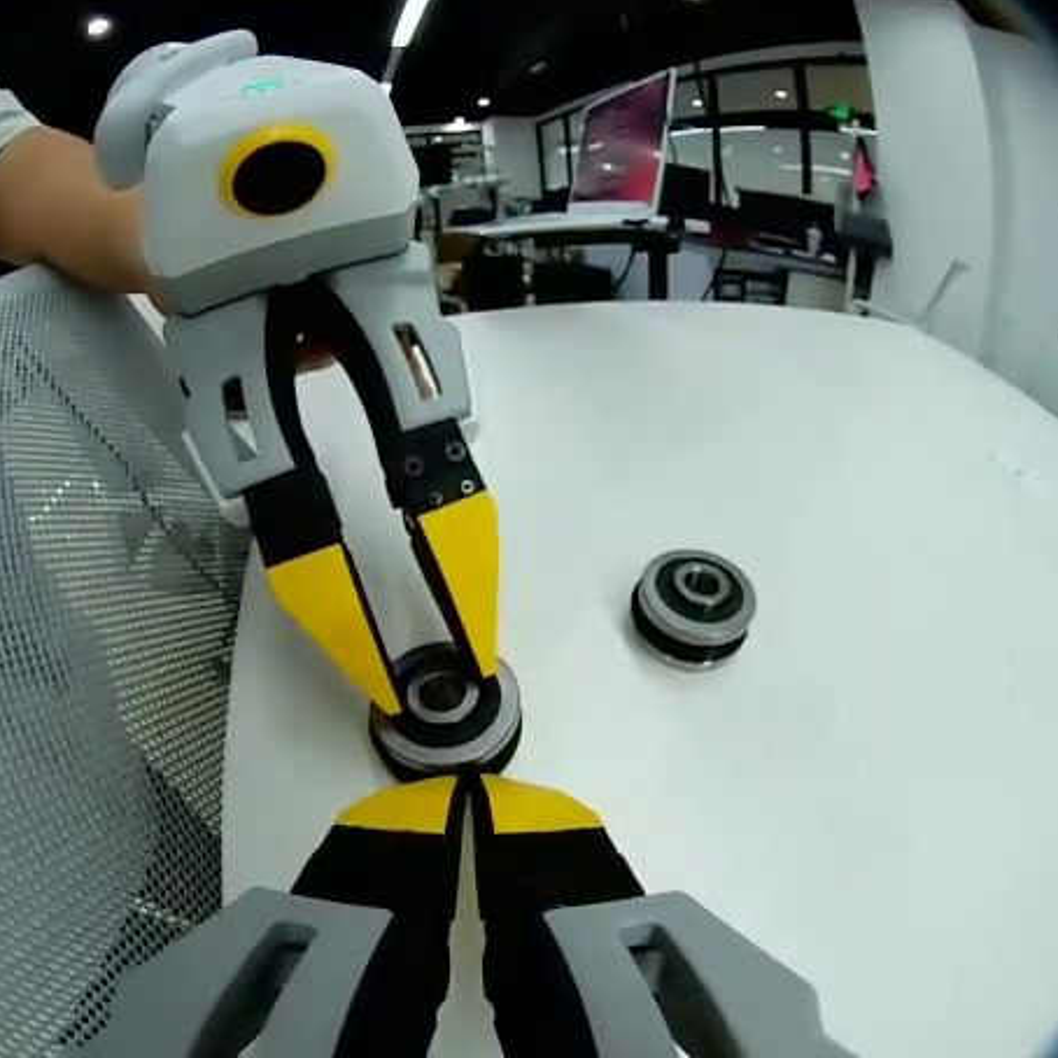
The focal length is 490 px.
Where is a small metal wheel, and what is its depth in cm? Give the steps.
Position in the image: (457, 721)
Opposite edges: (370, 717), (519, 702)
Size in the image = √((519 − 370)² + (717 − 702)²) = 150 px
Actual size ≈ 4.1 cm
Distance from the camera = focal length × actual size / size in the image = 490 × 4.1 / 150 = 13.4 cm
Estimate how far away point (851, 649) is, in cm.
14.1
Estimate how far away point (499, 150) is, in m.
3.661
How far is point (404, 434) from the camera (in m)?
0.126
